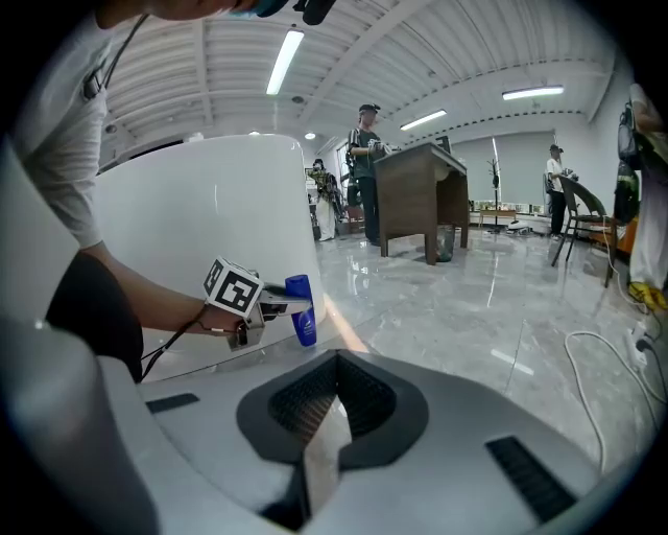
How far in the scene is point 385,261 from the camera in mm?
1130

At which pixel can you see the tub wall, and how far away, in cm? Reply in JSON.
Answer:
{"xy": [198, 210], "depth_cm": 27.0}

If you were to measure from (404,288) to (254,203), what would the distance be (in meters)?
0.657

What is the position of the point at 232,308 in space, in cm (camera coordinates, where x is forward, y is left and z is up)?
(21.1, 16.1, -5.8)

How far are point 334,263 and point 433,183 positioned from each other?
896 millimetres

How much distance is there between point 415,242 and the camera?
5.756 ft

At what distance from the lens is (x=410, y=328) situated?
42.4 centimetres

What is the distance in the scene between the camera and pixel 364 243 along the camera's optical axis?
6.783 feet

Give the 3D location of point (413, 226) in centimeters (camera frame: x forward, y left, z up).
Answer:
(96.1, -50.9, 29.6)

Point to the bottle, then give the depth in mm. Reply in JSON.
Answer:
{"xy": [305, 329], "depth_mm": 356}

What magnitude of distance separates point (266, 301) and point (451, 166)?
4.906 ft

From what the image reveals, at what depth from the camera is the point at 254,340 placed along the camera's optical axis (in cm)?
26.7

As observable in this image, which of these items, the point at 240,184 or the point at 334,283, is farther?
the point at 334,283

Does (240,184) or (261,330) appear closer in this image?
(261,330)

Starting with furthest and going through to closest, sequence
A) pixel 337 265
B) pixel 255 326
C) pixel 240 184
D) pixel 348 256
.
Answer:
pixel 348 256 > pixel 337 265 > pixel 240 184 > pixel 255 326

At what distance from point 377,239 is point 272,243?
1694mm

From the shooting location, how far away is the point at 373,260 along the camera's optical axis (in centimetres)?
121.2

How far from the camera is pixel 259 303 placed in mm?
248

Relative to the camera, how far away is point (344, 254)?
5.148 ft
